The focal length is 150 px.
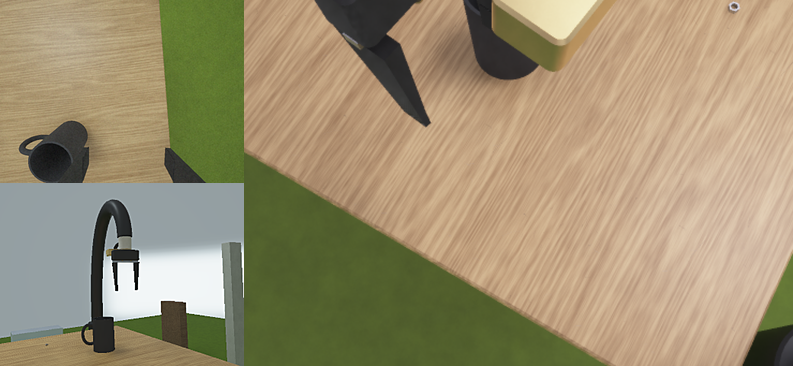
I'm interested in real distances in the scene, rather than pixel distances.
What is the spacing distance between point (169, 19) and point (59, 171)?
116.7 cm

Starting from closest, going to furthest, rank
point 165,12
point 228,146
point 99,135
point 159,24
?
point 159,24
point 99,135
point 165,12
point 228,146

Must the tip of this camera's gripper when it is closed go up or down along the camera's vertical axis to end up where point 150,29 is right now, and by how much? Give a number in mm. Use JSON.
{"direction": "up", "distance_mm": 190}

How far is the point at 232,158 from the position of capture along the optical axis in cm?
122.0

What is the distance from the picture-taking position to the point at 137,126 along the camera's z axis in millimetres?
327

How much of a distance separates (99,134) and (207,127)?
1.152 m

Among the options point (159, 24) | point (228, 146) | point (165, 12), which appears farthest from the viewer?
point (228, 146)

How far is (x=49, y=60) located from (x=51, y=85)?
0.175 ft

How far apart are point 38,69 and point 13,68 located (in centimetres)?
5.4

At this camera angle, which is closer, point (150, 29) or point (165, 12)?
point (150, 29)

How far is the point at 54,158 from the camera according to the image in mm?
281

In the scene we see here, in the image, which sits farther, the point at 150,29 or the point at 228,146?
the point at 228,146

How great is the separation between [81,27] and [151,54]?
15.6 cm

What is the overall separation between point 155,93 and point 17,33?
31.4 centimetres

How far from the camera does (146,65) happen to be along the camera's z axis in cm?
31.2

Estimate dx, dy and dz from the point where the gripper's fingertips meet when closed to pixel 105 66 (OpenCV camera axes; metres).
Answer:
(-0.040, -0.115, 0.170)

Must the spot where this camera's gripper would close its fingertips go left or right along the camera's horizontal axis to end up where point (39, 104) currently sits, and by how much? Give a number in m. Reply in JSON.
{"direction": "left", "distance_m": 0.185}

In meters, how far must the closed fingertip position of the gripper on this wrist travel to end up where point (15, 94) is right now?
0.298

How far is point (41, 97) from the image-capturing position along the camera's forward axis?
317 mm

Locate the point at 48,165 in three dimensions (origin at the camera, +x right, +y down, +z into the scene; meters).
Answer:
(-0.130, 0.132, 0.261)

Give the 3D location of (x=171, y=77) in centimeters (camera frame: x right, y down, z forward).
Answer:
(38.3, -10.5, 114.0)

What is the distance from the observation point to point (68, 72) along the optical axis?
312 mm

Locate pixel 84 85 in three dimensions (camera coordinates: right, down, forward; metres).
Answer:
(-0.080, -0.013, 0.315)

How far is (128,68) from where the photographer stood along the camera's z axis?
0.313 meters

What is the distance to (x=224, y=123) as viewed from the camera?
1.185m

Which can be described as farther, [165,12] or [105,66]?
[165,12]

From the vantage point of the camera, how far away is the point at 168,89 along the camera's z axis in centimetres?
115.0
